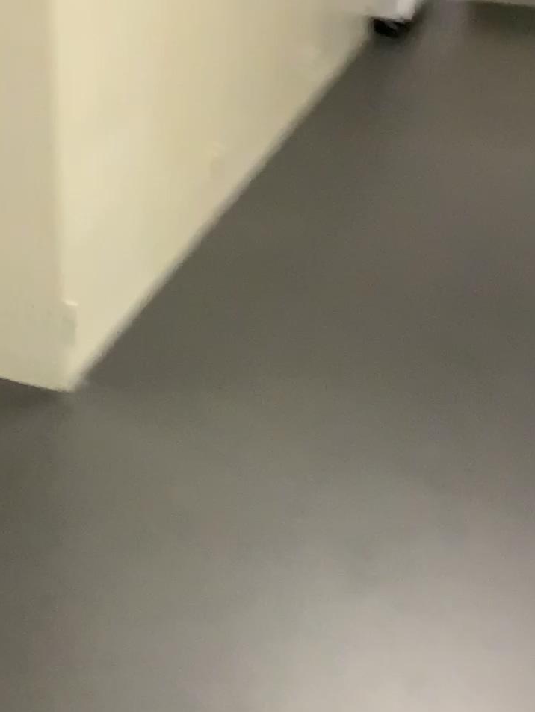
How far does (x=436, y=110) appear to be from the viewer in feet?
14.4

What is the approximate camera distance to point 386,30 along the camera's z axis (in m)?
5.09

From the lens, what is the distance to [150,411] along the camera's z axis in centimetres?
253

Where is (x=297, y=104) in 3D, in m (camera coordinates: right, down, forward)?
(0.09, -0.82, 3.96)

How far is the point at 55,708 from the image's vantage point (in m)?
1.78

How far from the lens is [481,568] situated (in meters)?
2.17

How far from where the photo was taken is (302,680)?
1.88 meters

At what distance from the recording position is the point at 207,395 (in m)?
2.60

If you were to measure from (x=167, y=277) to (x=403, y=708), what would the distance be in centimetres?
147

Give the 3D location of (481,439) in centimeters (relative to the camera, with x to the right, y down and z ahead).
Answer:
(45, 18, 254)

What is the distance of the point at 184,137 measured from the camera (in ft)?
9.27

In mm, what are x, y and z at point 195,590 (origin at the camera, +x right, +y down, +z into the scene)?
(-123, 406, 2048)

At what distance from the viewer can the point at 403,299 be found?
3.07 metres
